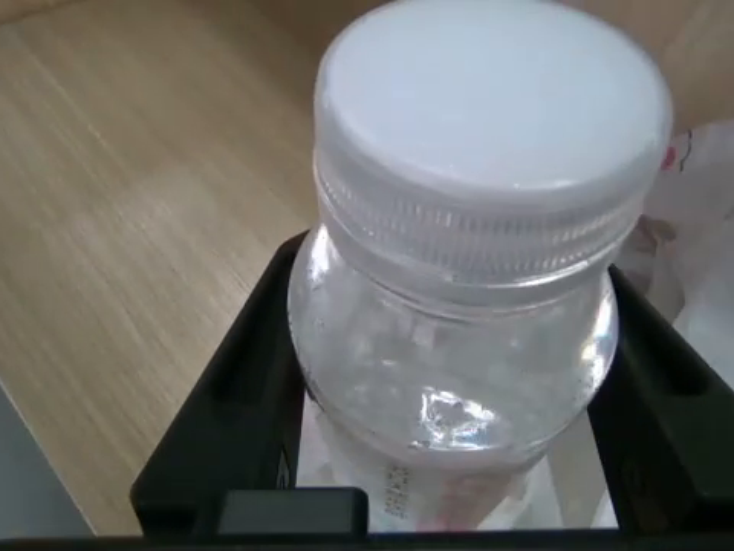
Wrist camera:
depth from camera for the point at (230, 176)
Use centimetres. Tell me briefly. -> The distance from the camera to the point at (230, 176) is 39 cm.
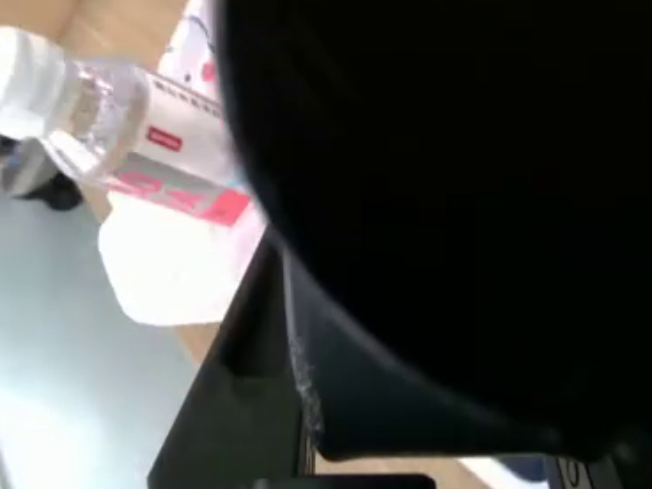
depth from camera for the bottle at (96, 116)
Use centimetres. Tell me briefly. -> The distance from the camera to the bottle at (96, 116) is 23 cm.
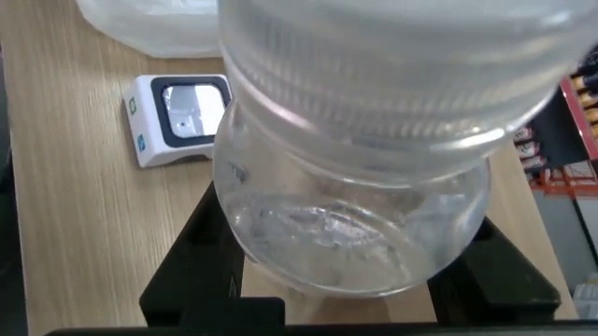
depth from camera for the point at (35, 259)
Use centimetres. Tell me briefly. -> The distance from the camera to the point at (35, 259) is 28 cm.
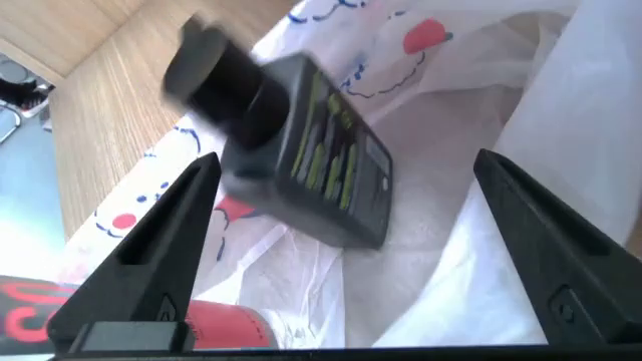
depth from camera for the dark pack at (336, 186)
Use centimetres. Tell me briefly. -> The distance from the camera to the dark pack at (336, 186) is 14 cm.
